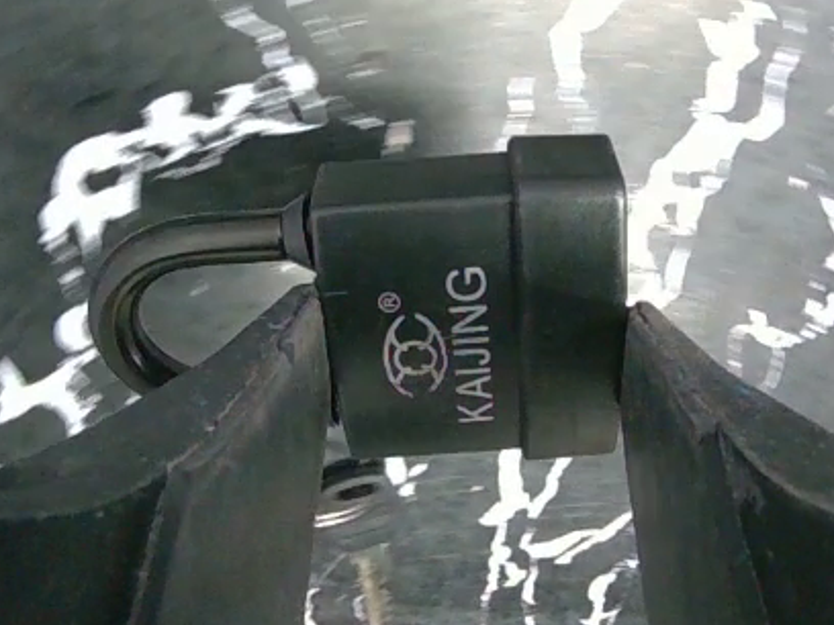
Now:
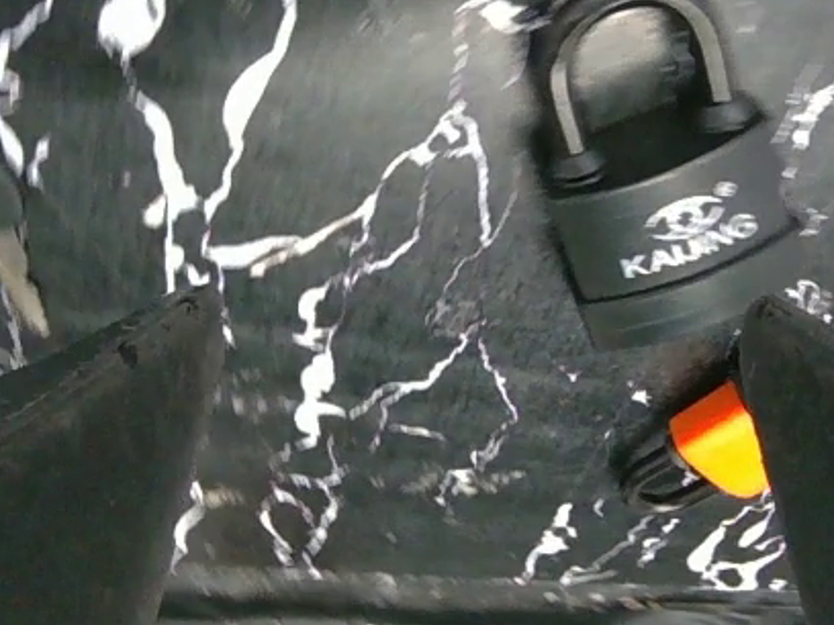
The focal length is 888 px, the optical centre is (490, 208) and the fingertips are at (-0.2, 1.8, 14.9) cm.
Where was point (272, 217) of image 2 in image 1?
[582, 512]
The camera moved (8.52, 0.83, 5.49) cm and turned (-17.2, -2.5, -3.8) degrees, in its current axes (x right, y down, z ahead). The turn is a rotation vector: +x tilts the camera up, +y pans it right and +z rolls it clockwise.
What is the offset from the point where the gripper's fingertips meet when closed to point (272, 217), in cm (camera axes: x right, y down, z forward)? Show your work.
In image 1: (582, 512)
Lens distortion: small
Corrected for the turn = (582, 512) rotated by (17.2, 2.5, 3.8) degrees = (605, 242)
Shift in x = 605 − 272 = 333 px
Pixels from centre = 605 − 490 = 115 px
Depth = (focal length × move right − pixels from centre × move ahead) ÷ shift = (888 × 8.52 − 115 × 5.49) ÷ 333 = (7565.76 − 631.35) ÷ 333 = 6934.41 ÷ 333 = 20.8 cm
Right of the camera = (x − centre x) × depth ÷ focal length = (272 − 490) × 20.8 ÷ 888 = -5.1 cm
Down from the camera = (y − centre y) × depth ÷ focal length = (217 − 208) × 20.8 ÷ 888 = 0.2 cm
Offset = (right, down, depth) − fingertips = (-5.1, 0.2, 20.8) − (-0.2, 1.8, 14.9) = (-4.9, -1.6, 5.9) cm
Between the fingers? no
